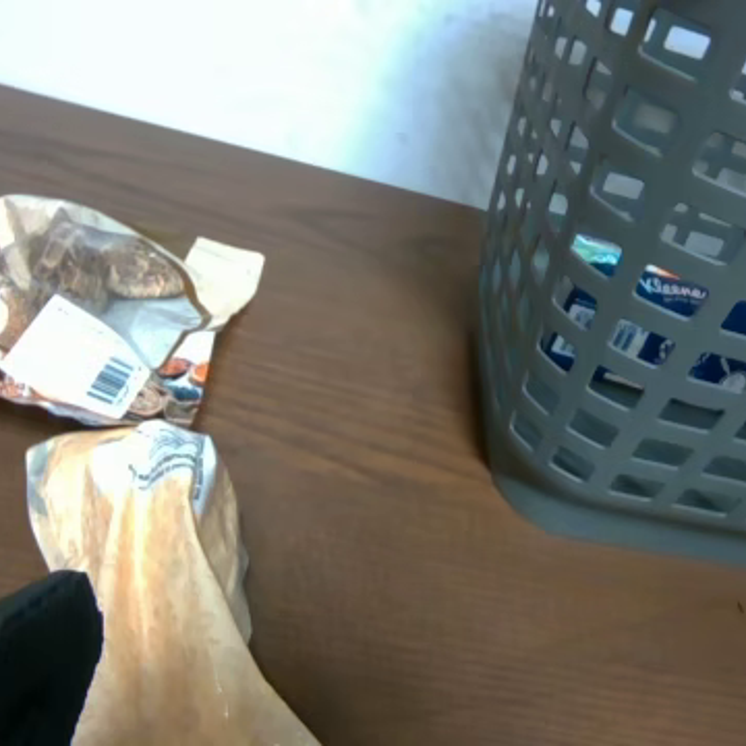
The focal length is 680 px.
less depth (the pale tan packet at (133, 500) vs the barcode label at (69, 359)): pale tan packet
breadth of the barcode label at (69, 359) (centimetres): 4.8
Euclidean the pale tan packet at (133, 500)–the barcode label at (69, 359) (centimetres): 8.9
